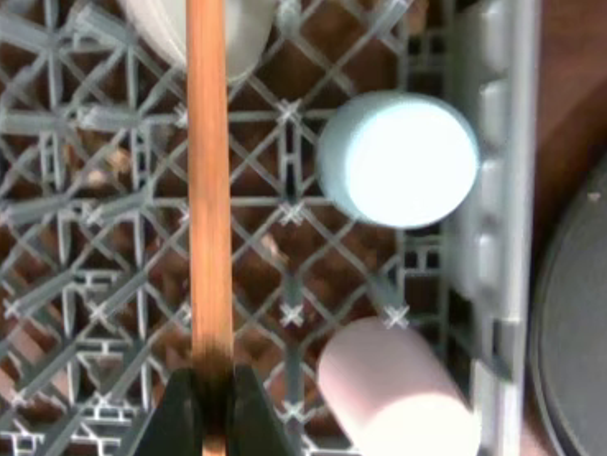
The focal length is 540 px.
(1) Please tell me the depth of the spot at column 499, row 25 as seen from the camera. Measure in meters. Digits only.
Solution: 0.266
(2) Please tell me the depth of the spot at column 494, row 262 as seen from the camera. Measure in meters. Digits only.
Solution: 0.287
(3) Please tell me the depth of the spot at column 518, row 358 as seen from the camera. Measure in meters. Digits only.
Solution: 0.282
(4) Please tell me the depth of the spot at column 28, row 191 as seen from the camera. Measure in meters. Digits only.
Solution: 0.352
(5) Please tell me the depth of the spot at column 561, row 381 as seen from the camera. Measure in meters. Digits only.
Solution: 0.391
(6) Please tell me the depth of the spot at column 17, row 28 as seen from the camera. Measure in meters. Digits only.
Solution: 0.299
